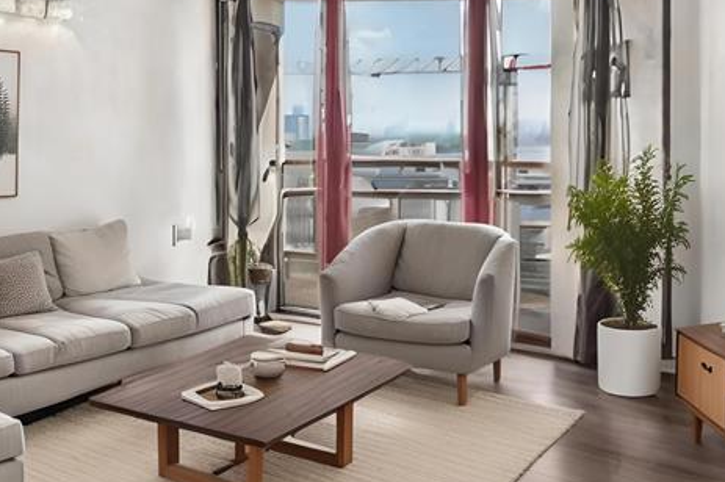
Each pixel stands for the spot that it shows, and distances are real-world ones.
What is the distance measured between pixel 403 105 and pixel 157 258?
213 centimetres

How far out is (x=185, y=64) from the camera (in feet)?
21.5

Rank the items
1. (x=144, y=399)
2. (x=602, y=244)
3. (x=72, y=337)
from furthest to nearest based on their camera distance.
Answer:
(x=602, y=244)
(x=72, y=337)
(x=144, y=399)

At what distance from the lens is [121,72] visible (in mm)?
5896

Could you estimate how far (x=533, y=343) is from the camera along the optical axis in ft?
20.6

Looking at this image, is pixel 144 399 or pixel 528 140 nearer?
pixel 144 399

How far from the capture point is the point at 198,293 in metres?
5.38

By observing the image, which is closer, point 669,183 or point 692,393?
point 692,393

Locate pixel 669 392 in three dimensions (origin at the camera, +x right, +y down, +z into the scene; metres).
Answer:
(1.65, 0.81, 5.45)

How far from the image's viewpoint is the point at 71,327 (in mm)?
4311

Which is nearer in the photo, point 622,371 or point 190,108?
point 622,371

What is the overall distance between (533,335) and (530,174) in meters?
1.07

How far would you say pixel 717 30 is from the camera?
16.6ft

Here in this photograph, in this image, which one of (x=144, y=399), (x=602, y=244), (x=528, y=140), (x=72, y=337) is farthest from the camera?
(x=528, y=140)

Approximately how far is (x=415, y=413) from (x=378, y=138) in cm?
252

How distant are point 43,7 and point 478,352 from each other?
3204mm

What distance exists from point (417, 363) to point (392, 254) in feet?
3.38

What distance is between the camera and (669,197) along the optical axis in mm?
5280

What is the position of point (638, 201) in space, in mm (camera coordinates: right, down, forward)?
(1499, -247, 5296)

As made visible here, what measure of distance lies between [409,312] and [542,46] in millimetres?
2193

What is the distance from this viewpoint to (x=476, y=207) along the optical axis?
6.08 m

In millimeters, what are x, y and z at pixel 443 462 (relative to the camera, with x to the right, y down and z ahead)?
(323, 940, 4077)

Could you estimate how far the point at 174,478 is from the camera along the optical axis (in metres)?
3.68
